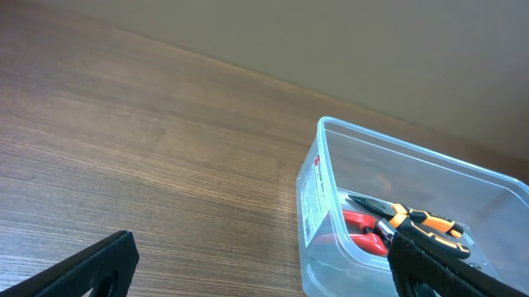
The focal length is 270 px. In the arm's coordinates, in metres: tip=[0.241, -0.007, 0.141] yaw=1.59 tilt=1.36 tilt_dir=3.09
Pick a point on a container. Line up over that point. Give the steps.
Container: pixel (364, 163)
Where the gripper would land: below the image
Gap right in the image ≈ 0.176 m
Gap up in the image ≈ 0.214 m
Image right, in the arm's axes = (cos(yaw), sin(yaw)) = (cos(1.59), sin(1.59)) = (-0.019, 1.000)
Image up, in the arm's axes = (-sin(yaw), cos(yaw)) = (-1.000, -0.019)
Move = gap right × image right + gap up × image up = 0.176 × (-0.019, 1.000) + 0.214 × (-1.000, -0.019) = (-0.217, 0.172) m
New position = tip + move = (0.241, -0.007) + (-0.217, 0.172) = (0.024, 0.165) m
Distance to move = √((-0.217)² + 0.172²) = 0.277 m
Lined up already (within 0.02 m)? 0.277 ≥ 0.02, so no
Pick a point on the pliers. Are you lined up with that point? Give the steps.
Pliers: pixel (402, 217)
Where the gripper would land: below the image
Gap right in the image ≈ 0.240 m
Gap up in the image ≈ 0.166 m
Image right, in the arm's axes = (cos(yaw), sin(yaw)) = (cos(1.59), sin(1.59)) = (-0.019, 1.000)
Image up, in the arm's axes = (-sin(yaw), cos(yaw)) = (-1.000, -0.019)
Move = gap right × image right + gap up × image up = 0.240 × (-0.019, 1.000) + 0.166 × (-1.000, -0.019) = (-0.171, 0.237) m
New position = tip + move = (0.241, -0.007) + (-0.171, 0.237) = (0.070, 0.230) m
Distance to move = √((-0.171)² + 0.237²) = 0.292 m
Lined up (within 0.02 m)? 0.292 ≥ 0.02, so no
